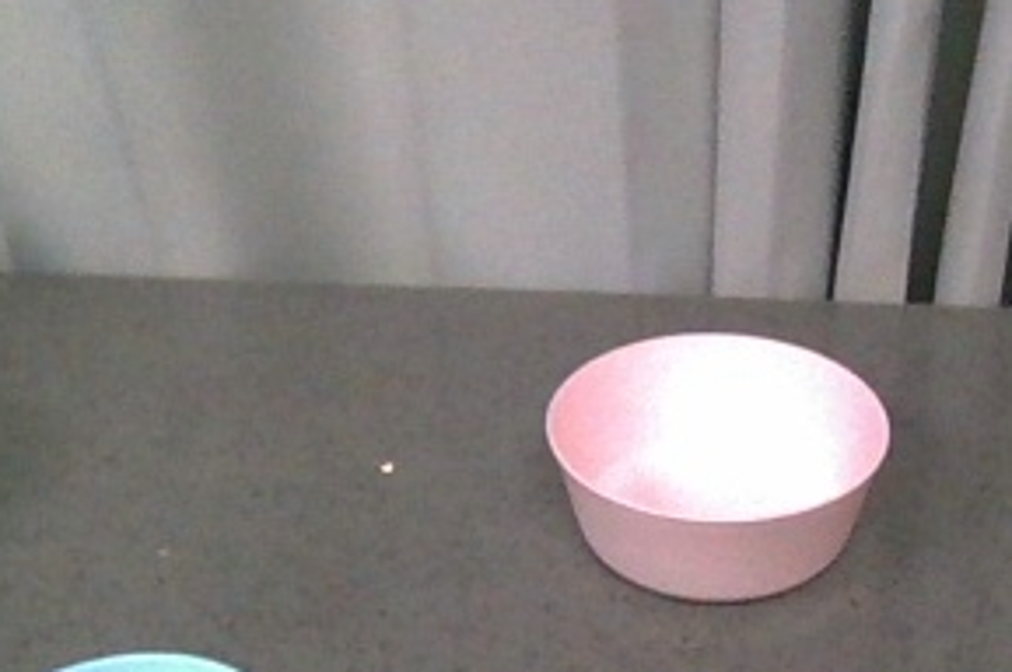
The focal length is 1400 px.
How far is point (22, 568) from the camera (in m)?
0.497
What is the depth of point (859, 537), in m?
0.514
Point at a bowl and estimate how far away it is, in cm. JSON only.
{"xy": [719, 453], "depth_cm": 54.0}
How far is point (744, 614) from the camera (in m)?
0.475
